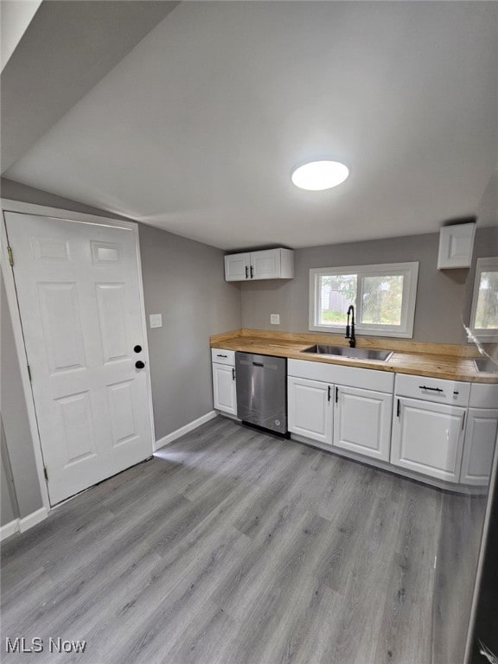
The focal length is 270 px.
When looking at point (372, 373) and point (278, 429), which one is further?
point (278, 429)

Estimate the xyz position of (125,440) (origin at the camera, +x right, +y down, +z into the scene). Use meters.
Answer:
(-1.08, 0.95, 2.38)

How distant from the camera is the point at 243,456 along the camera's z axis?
2527 mm

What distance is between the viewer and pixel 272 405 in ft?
9.03

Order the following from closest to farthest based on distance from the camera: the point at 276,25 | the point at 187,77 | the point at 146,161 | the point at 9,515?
the point at 276,25 → the point at 187,77 → the point at 146,161 → the point at 9,515

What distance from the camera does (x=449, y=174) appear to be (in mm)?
1437

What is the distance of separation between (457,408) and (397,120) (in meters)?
1.73

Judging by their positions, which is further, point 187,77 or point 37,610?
point 37,610

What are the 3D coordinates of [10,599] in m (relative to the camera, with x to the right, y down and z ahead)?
(-1.22, 1.37, 1.39)

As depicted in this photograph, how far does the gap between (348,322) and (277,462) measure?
1528mm

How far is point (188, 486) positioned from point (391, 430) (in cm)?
167

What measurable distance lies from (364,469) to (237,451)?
113cm

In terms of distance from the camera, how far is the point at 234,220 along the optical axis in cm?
228

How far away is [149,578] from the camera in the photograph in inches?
57.8

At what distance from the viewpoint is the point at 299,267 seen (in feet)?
10.1

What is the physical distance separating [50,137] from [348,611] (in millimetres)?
2650

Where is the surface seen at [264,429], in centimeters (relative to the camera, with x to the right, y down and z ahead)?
(17, 106, 295)

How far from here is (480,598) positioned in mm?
417

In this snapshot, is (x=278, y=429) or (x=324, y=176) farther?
(x=278, y=429)

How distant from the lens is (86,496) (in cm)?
209

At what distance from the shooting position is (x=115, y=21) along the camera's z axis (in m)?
0.69

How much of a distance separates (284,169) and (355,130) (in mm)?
413

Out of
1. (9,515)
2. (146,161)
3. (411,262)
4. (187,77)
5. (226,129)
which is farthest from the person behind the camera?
(411,262)
